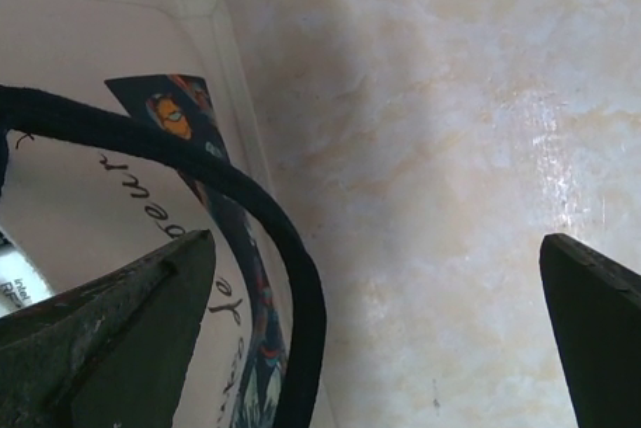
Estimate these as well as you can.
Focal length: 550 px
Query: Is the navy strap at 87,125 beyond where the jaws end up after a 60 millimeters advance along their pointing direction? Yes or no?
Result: no
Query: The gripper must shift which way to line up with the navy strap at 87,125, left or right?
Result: left
